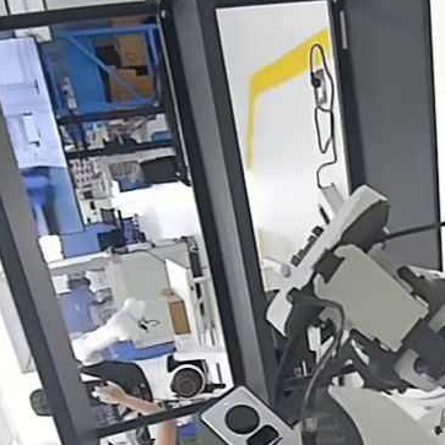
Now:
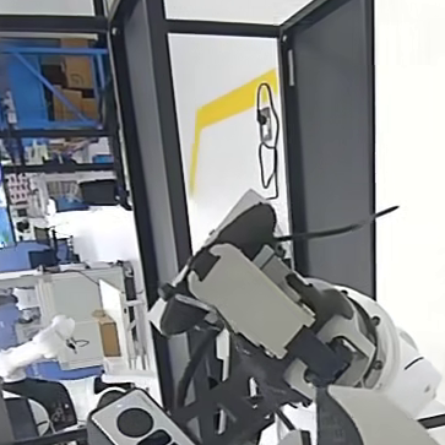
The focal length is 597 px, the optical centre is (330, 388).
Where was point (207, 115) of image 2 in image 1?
[260, 83]
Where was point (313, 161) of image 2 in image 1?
[370, 123]
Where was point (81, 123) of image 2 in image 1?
[137, 102]
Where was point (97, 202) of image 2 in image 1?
[158, 180]
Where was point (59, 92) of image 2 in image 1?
[114, 72]
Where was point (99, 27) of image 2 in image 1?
[149, 11]
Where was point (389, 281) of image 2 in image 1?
out of view
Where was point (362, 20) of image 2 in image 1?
out of view
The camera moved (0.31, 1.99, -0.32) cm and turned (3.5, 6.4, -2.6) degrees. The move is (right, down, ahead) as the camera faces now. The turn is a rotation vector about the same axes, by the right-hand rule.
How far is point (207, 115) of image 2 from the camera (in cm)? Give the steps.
Same point in image 1: (260, 83)
Lens distortion: too large to triangulate
Depth: about 278.5 cm
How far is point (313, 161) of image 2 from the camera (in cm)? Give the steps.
Same point in image 1: (370, 123)
Lens distortion: too large to triangulate
Depth: about 113.3 cm
